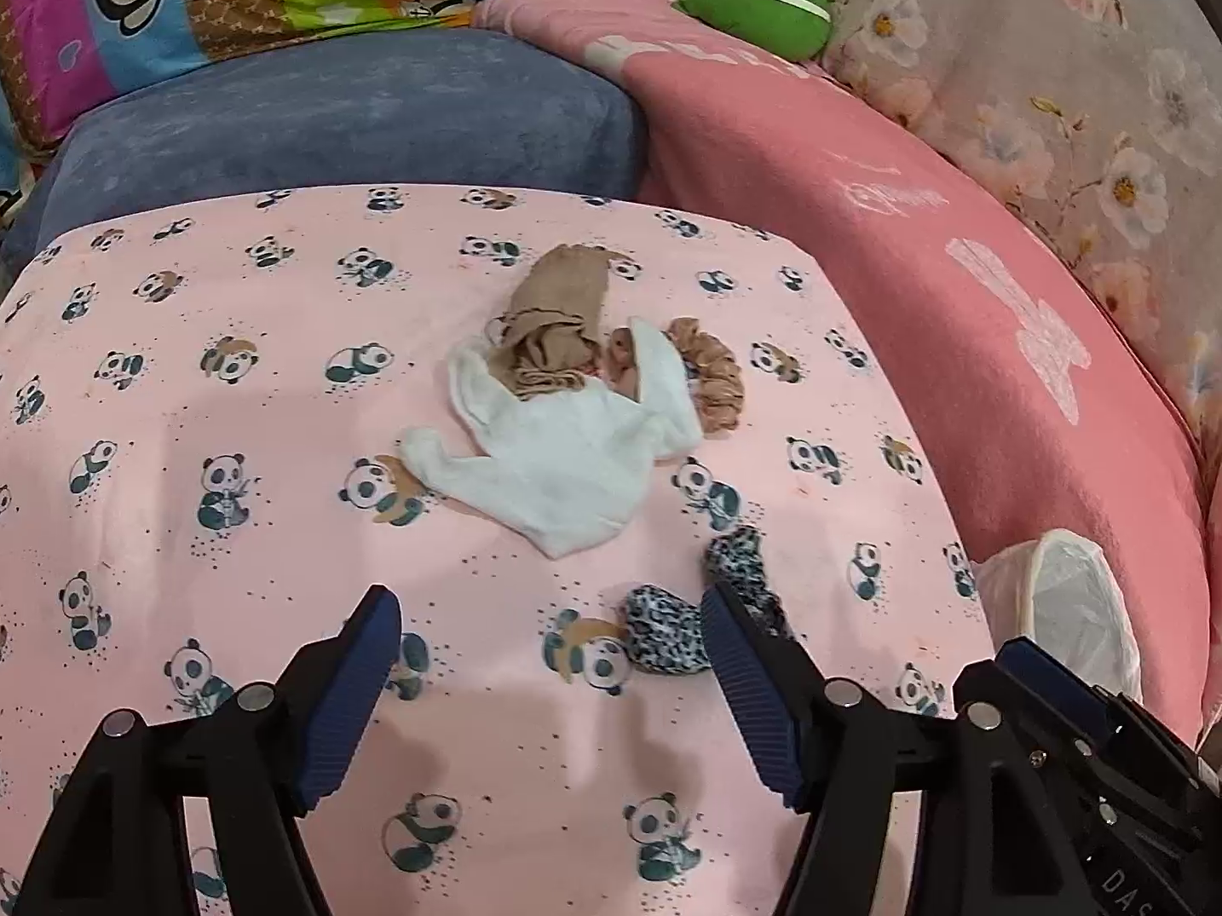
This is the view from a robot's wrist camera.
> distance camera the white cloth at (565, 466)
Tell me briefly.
Its depth is about 20.5 cm.
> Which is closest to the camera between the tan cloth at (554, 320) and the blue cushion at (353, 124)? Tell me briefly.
The tan cloth, it seems.
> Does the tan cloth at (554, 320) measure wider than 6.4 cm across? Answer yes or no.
no
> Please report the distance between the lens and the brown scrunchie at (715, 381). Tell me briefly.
Roughly 24.7 cm from the viewpoint.
